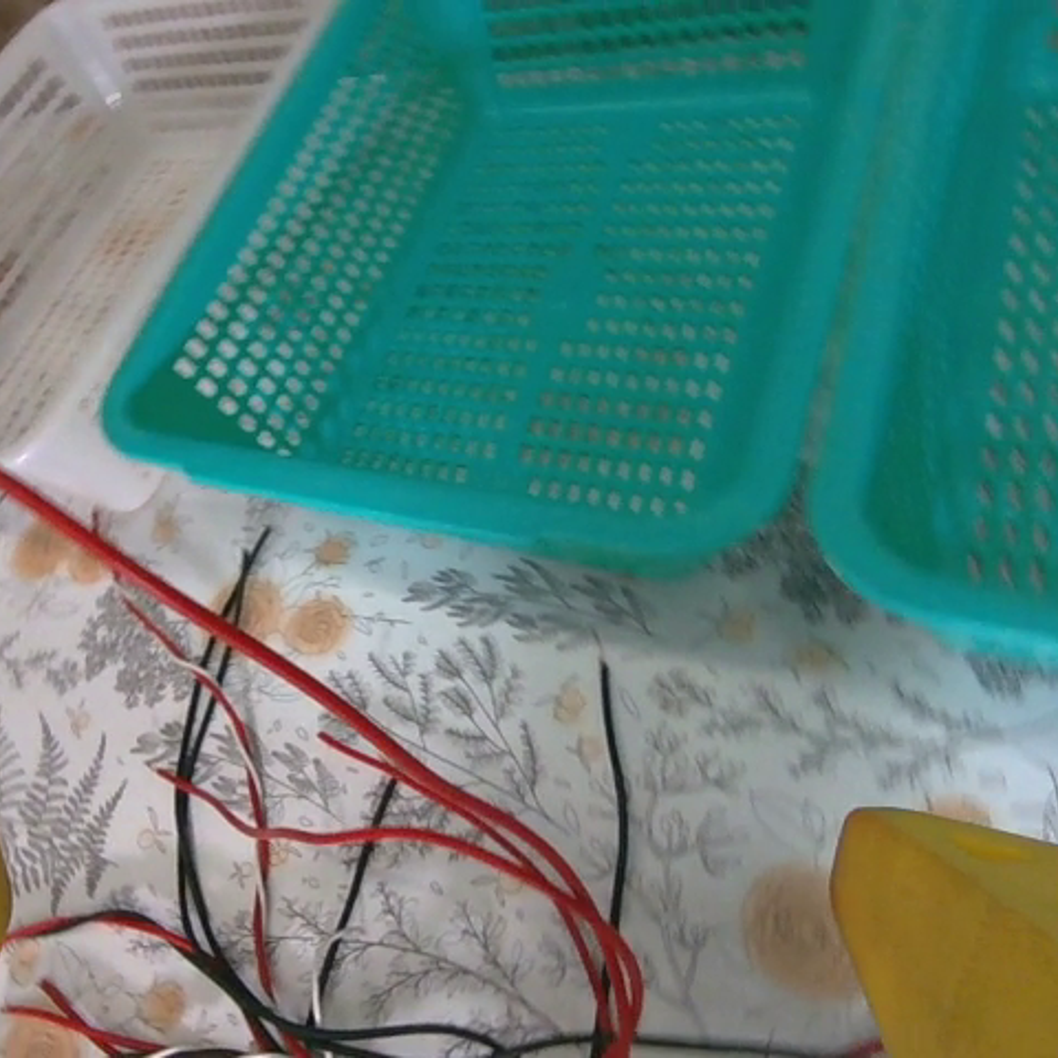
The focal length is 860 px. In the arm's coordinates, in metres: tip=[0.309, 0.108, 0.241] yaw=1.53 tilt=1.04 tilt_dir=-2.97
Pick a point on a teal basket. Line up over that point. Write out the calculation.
Teal basket: at (503, 292)
Where the gripper would land: (666, 993)
Offset right in the picture ≈ -0.025 m
Offset up in the picture ≈ 0.320 m
Picture right, in the arm's axes = (cos(yaw), sin(yaw)) = (cos(1.53), sin(1.53)) = (0.041, 0.999)
Picture up, in the arm's axes = (-sin(yaw), cos(yaw)) = (-0.999, 0.041)
Move = offset right * picture right + offset up * picture up = -0.025 * (0.041, 0.999) + 0.320 * (-0.999, 0.041) = (-0.321, -0.012) m
Target = tip + move = (0.309, 0.108) + (-0.321, -0.012) = (-0.012, 0.096) m
Distance to move = sqrt((-0.321)^2 + (-0.012)^2) = 0.321 m
Lined up already (within 0.02 m)? 0.321 >= 0.02, so no
